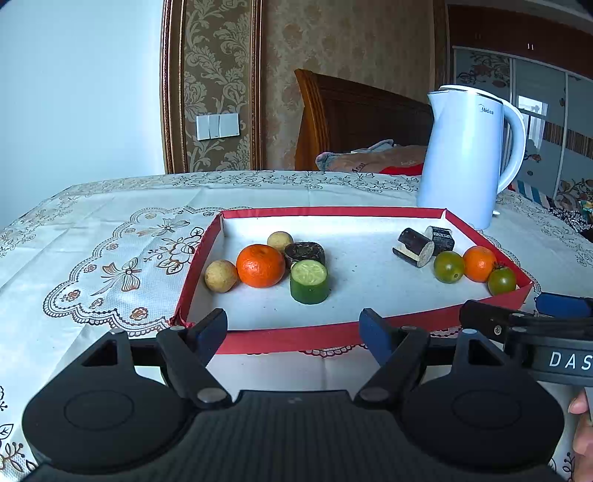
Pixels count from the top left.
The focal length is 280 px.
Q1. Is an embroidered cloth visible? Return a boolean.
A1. True

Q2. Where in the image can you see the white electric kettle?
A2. (463, 159)

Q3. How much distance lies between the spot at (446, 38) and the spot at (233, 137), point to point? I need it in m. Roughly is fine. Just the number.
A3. 2.99

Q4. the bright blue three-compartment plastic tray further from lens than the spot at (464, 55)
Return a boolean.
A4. Not found

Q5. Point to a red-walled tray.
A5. (296, 337)

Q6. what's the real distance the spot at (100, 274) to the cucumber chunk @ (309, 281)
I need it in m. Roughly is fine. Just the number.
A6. 0.24

